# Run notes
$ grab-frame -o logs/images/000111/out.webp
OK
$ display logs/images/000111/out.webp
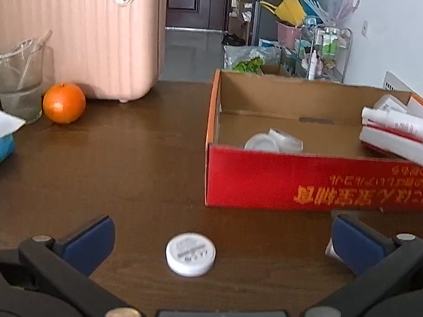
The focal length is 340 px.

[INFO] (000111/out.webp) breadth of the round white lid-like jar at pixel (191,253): 0.041 meters
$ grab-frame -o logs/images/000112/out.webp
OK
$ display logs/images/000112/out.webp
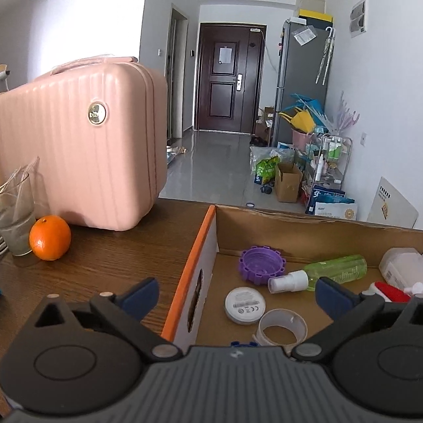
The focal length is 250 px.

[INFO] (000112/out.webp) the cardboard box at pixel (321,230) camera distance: 0.289 meters
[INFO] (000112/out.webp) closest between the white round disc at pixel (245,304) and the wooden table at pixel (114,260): the white round disc
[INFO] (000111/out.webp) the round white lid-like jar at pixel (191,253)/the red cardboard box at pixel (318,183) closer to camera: the round white lid-like jar
